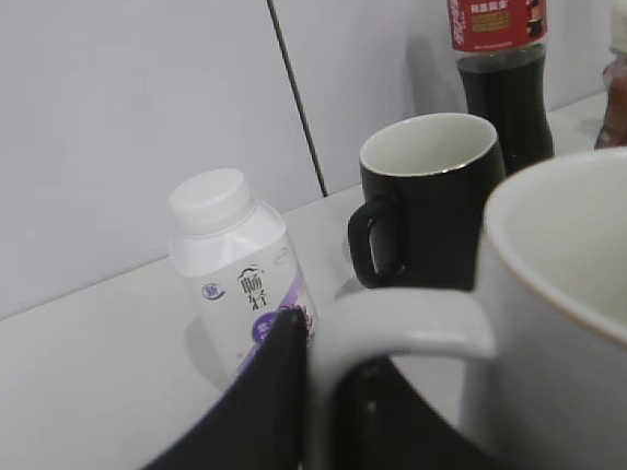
Camera-to-pixel (101, 421) range, in cm? Tell me briefly.
Answer: Looking through the camera, pixel (101, 421) is about 31.4 centimetres away.
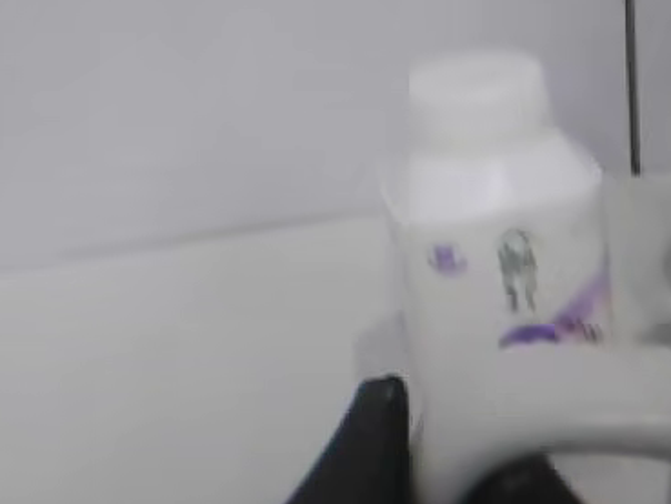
Camera-to-white pill bottle at (500, 219) range, in cm? Use a full sentence.
Answer: Looking through the camera, the white pill bottle at (500, 219) is about 21.6 centimetres away.
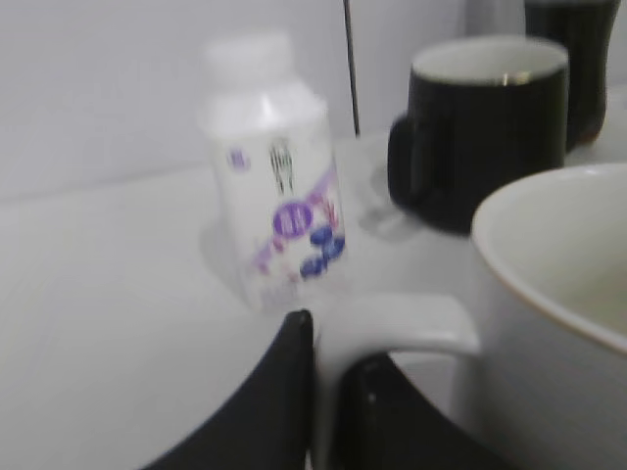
Camera-to-pixel (161, 386) range, in cm? Tell me briefly.
Answer: Looking through the camera, pixel (161, 386) is about 21.0 centimetres away.
